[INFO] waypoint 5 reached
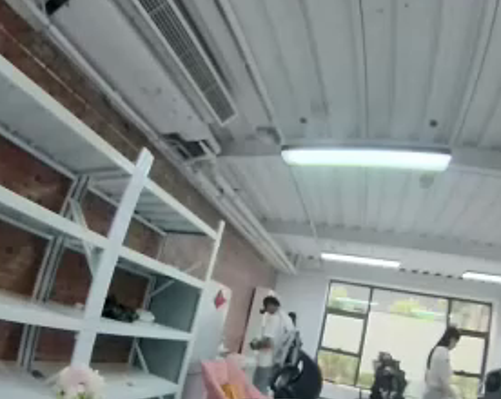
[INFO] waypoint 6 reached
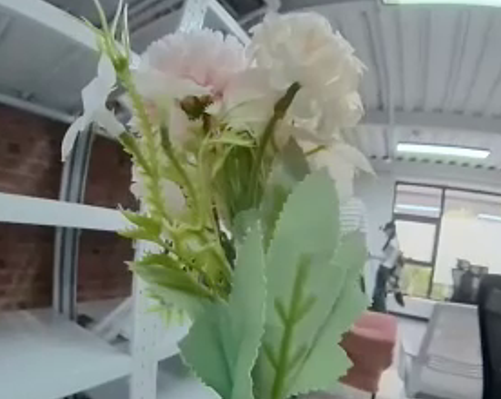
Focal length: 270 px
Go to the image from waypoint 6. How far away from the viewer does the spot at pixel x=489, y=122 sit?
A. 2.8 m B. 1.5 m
A
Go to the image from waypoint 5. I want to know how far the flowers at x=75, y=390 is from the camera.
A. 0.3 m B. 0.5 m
B
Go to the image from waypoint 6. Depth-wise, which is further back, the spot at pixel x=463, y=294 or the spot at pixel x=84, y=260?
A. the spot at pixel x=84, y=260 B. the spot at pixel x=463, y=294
B
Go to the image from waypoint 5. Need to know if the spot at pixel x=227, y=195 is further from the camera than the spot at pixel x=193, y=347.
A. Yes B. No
A
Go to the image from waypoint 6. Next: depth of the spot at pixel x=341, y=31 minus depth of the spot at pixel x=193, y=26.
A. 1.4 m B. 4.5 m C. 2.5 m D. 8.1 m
A
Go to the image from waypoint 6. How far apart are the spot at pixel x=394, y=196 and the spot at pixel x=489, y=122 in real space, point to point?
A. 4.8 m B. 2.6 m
B
